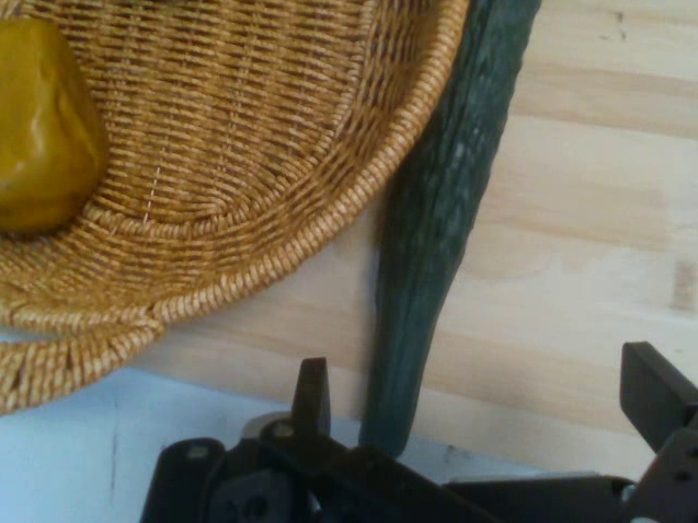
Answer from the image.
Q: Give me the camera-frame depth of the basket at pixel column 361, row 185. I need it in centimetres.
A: It's roughly 21.3 centimetres from the lens.
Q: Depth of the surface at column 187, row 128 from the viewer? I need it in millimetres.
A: Somewhere near 299 millimetres.
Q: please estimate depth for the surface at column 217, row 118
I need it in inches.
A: Looks like 11.7 inches.
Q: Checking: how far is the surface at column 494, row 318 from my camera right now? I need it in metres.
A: It's roughly 0.271 metres from the lens.
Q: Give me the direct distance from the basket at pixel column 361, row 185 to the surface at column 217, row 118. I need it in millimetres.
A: Roughly 113 millimetres in a straight line.
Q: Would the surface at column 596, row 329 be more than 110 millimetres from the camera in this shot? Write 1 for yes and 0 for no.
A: 1
